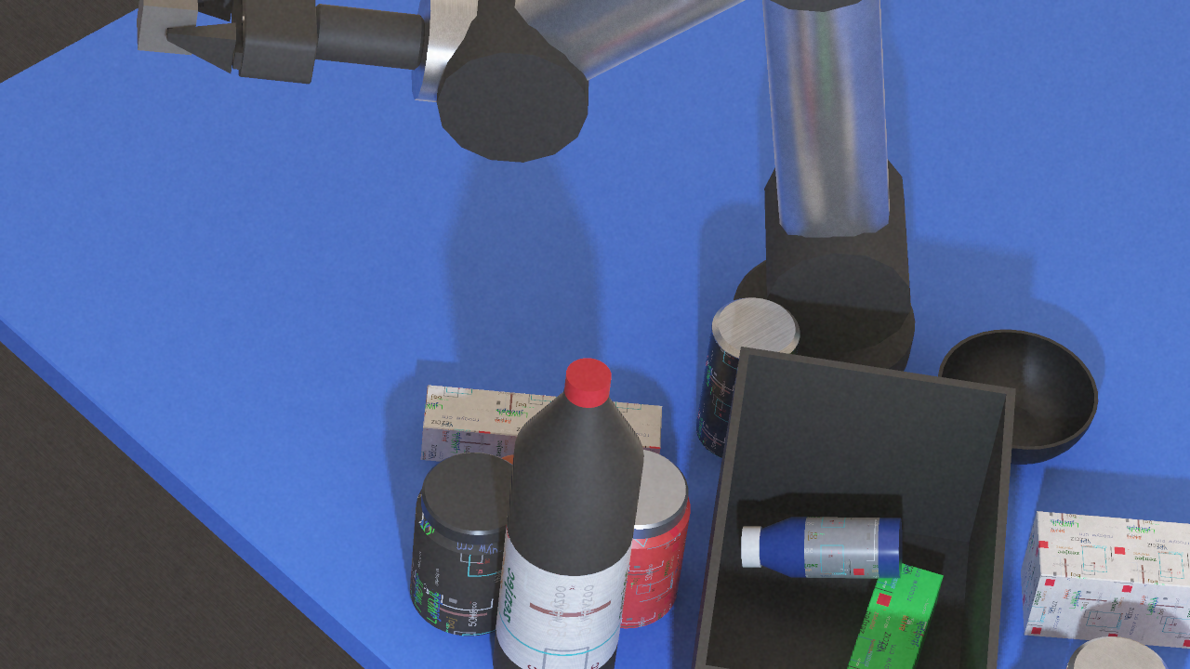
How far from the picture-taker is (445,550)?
252.3 centimetres

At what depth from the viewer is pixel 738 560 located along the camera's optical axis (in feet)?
8.728

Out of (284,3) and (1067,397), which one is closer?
(284,3)

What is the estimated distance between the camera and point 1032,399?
2.792 metres

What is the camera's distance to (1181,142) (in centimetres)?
301.7

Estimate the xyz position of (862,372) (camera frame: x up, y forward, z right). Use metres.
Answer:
(-0.027, 2.573, 0.192)

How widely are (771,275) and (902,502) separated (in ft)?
0.652

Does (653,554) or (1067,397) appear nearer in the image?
(653,554)

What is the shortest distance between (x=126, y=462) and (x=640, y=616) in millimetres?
1351

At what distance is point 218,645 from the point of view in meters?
3.677

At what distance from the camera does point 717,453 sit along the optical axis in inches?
107.27

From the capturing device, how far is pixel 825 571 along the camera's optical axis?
102.14 inches

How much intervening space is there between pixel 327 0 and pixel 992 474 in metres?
0.795

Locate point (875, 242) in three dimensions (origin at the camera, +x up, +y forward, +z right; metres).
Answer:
(0.069, 2.684, 0.210)

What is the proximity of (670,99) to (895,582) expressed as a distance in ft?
1.855

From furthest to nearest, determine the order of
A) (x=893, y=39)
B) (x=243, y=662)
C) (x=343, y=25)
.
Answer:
(x=243, y=662)
(x=893, y=39)
(x=343, y=25)

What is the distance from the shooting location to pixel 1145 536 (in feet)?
8.593

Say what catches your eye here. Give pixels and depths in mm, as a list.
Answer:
- bowl [1039, 384]: 2792 mm
- jar [460, 543]: 2519 mm
